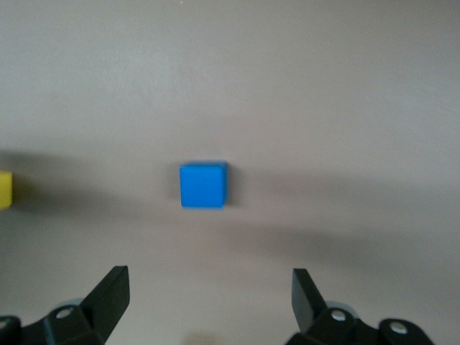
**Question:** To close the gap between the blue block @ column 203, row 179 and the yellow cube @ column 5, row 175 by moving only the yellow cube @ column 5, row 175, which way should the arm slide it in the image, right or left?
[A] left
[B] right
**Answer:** [B] right

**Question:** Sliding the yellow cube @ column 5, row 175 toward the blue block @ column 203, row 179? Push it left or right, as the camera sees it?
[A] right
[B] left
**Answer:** [A] right

